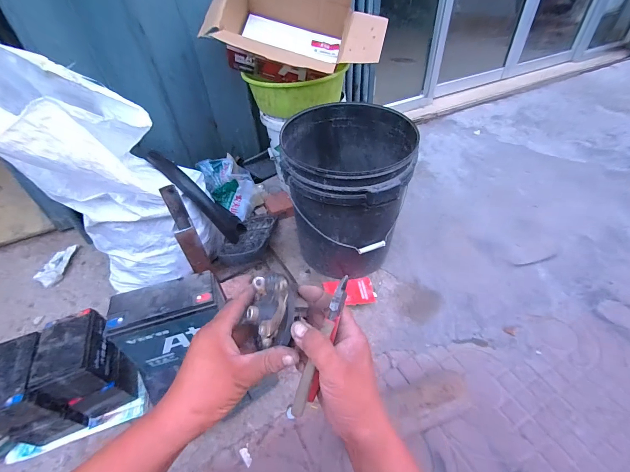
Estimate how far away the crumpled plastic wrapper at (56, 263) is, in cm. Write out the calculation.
Opposite edges: (79, 245), (41, 284)
Actual size ≈ 17.9 cm
Size in pixels = sqrt((79 - 41)^2 + (284 - 245)^2) = 54 px
Focal length ≈ 300 px
Distance from the camera = focal length * actual size / size in pixels = 300 * 17.9 / 54 = 99.4 cm
